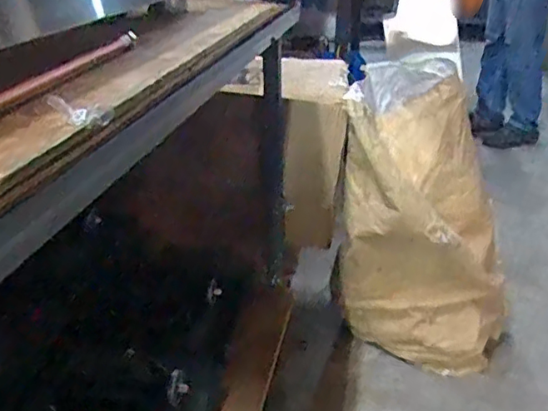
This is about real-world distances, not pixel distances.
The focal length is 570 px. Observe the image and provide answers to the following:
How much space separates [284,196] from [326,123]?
195mm

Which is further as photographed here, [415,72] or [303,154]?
[415,72]

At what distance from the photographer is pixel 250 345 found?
102.8 centimetres

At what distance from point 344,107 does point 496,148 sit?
1.741 m

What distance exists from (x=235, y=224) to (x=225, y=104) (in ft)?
0.902

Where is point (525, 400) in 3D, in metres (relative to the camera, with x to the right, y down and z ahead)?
(0.510, 0.395, 1.163)

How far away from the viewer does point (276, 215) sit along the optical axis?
4.016ft

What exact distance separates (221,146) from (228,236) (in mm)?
214

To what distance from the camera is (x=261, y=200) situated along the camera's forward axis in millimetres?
1207

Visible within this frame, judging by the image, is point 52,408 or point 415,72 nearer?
point 52,408

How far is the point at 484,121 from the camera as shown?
2.717 metres

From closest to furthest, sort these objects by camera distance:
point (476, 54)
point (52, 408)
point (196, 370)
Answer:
point (52, 408)
point (196, 370)
point (476, 54)

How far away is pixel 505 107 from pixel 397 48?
0.595 meters

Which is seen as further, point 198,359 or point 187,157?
point 187,157

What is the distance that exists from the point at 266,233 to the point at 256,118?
0.271 metres

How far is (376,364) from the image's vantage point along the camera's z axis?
1282 millimetres

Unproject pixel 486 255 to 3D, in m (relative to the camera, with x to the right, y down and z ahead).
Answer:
(0.492, 0.116, 1.328)

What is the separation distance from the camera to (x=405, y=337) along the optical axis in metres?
1.273

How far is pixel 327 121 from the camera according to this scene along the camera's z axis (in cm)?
107.5

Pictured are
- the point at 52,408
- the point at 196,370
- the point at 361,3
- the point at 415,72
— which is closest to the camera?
the point at 52,408

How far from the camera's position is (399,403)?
3.827 feet

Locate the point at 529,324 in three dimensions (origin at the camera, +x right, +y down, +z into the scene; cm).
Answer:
(59.7, 28.0, 134.4)

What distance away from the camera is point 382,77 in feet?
4.214
